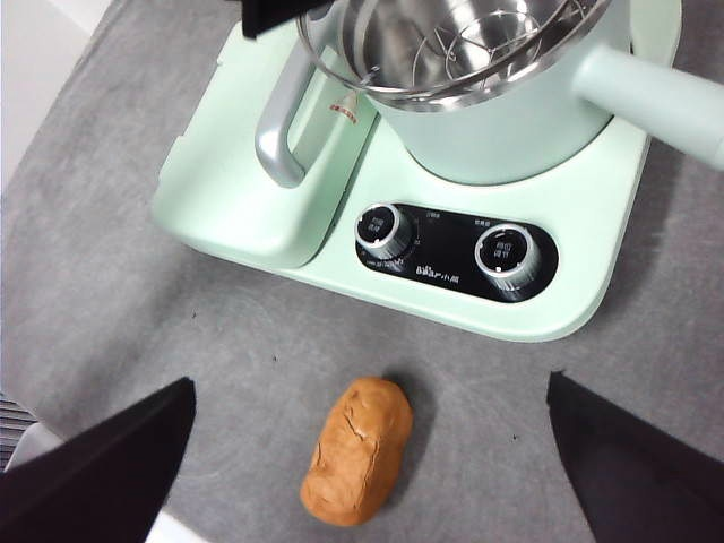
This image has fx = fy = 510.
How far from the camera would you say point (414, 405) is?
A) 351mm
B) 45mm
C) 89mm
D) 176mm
A)

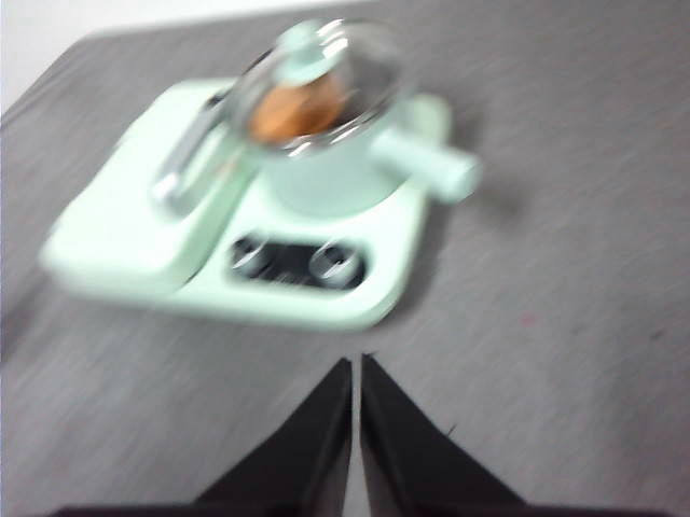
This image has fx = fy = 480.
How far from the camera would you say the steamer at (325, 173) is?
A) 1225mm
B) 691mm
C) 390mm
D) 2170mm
C)

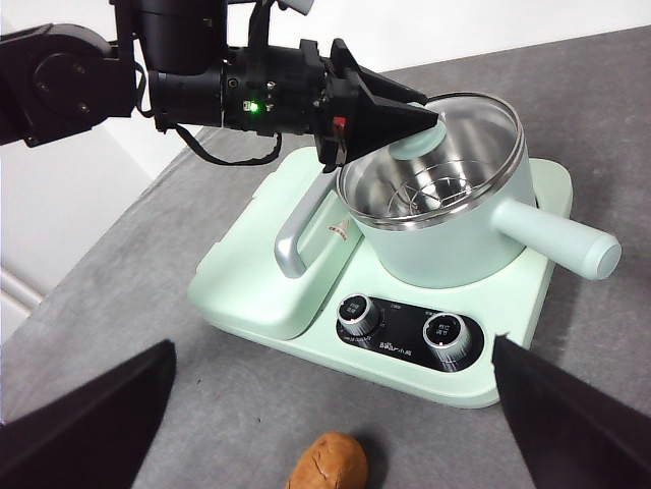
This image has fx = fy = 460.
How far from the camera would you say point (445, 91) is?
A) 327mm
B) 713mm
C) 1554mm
B)

